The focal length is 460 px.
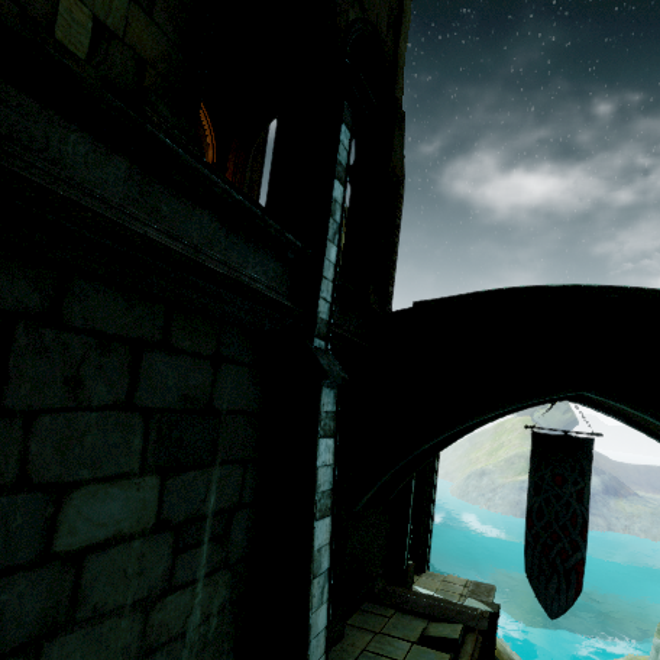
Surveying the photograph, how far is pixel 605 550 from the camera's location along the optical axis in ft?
148

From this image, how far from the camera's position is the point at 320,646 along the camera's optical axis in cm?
622

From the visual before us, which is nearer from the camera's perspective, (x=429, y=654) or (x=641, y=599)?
(x=429, y=654)

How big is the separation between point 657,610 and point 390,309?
143ft

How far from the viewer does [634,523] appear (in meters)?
49.6

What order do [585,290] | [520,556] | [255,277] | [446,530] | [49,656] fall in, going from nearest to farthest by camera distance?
[49,656]
[255,277]
[585,290]
[520,556]
[446,530]

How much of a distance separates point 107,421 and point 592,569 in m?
52.5

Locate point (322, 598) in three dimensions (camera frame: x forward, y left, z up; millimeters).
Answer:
(6321, 101, -3816)

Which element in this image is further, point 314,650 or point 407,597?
point 407,597

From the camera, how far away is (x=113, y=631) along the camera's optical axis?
4184 millimetres

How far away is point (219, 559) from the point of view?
5528 millimetres

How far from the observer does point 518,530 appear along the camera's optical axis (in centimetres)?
4997

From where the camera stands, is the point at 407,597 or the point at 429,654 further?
the point at 407,597

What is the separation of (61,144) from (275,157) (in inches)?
170

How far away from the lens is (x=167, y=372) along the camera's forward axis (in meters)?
4.72

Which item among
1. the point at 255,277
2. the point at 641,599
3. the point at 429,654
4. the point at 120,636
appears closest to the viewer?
the point at 120,636

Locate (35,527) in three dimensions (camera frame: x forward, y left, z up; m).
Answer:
(3.55, 2.21, -1.50)

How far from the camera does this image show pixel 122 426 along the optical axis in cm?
425

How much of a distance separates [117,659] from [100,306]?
3.26 metres

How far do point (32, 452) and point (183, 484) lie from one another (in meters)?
1.72

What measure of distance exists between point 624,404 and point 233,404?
7377 mm

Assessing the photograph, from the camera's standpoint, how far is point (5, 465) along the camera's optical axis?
132 inches

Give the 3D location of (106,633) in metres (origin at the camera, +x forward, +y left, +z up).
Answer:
(4.12, 2.00, -2.74)
